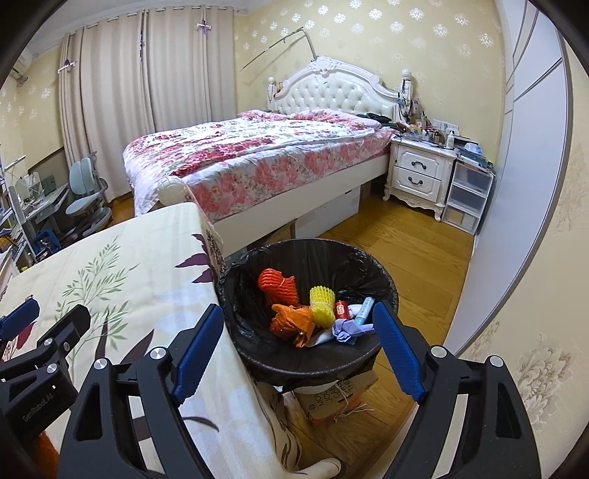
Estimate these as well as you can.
**The point at x=169, y=182 is how far from the camera? A rough figure will do.**
0.6 metres

**How far back from the lens is the point at x=194, y=100? A rough figure will do.**
2.4 metres

**distance from the point at x=277, y=348 to the point at x=341, y=212? A rough figure will do.**
1.3 metres

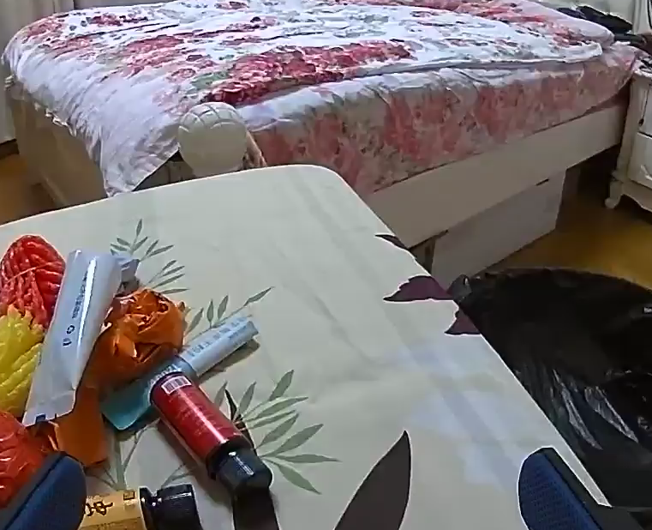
**The point at x=441, y=492 is how far from the camera? A rough figure will do.**
0.2 metres

**How far back from the lens is the point at x=495, y=153? A rough figure will do.**
1.2 metres

**distance from the point at x=441, y=492 to the point at x=211, y=196? A rough figure will do.**
0.3 metres

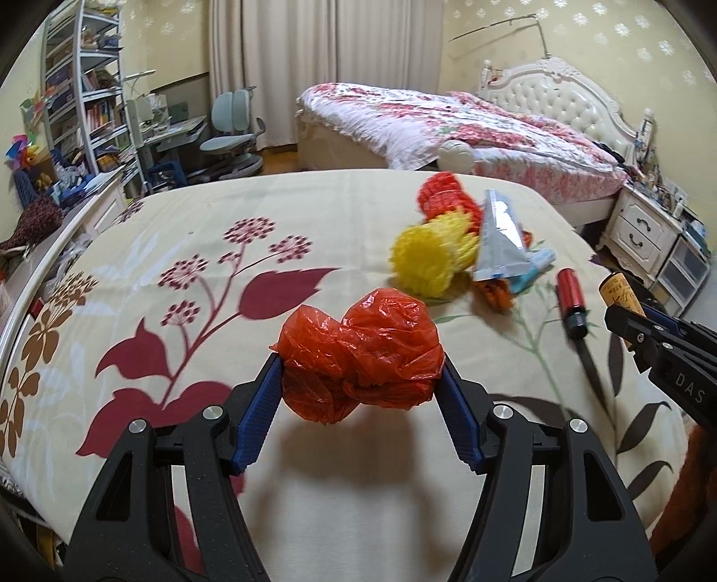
**The point at x=499, y=98 is how far from the camera? A rough figure will do.**
2.0 metres

**How far back from the lens is the point at x=542, y=186? A rough figure will do.**
0.8 metres

**distance from the point at x=499, y=98 to the point at x=359, y=148? A rough figure will do.**
2.4 metres

